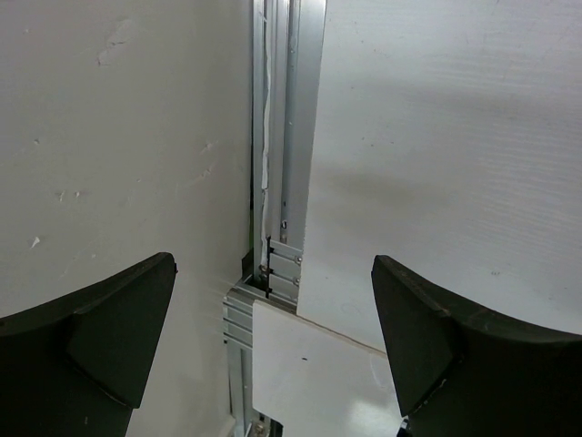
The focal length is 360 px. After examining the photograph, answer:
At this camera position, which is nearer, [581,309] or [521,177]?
[521,177]

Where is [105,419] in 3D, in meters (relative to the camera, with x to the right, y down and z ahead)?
(-0.049, 0.054, 0.096)

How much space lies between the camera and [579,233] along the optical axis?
22.3 cm

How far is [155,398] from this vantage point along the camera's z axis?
1.164ft

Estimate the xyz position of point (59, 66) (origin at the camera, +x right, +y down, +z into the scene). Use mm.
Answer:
(-113, -78, 178)

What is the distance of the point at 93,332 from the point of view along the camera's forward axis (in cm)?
9.0

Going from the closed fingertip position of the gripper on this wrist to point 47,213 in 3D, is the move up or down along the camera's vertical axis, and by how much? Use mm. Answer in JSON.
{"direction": "up", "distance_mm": 21}

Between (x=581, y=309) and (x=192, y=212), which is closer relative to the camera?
(x=581, y=309)

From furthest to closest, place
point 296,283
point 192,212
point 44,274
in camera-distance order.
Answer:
point 296,283 > point 192,212 > point 44,274

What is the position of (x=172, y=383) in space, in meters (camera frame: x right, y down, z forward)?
(-0.120, 0.174, 0.381)

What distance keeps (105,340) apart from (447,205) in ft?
0.767

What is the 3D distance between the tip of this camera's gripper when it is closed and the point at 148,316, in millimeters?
52

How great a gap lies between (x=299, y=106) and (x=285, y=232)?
13.1 cm

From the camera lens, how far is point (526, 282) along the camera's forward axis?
0.832 feet

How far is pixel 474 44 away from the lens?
0.671 ft

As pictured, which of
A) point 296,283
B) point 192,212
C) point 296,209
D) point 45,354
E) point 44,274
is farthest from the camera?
point 296,283

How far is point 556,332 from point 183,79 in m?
0.262

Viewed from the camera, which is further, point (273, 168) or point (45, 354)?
point (273, 168)

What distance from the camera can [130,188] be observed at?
245 millimetres

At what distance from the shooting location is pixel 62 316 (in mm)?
82

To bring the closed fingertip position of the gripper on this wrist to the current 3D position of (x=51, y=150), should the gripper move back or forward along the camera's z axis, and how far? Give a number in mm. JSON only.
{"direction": "forward", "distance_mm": 37}

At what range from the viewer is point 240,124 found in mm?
349

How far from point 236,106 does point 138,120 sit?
0.392 feet

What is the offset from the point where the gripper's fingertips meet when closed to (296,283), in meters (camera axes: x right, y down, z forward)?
(0.018, 0.050, 0.239)

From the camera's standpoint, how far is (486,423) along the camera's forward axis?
68 mm

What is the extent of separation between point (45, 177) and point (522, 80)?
0.883 ft

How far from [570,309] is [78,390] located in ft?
0.982
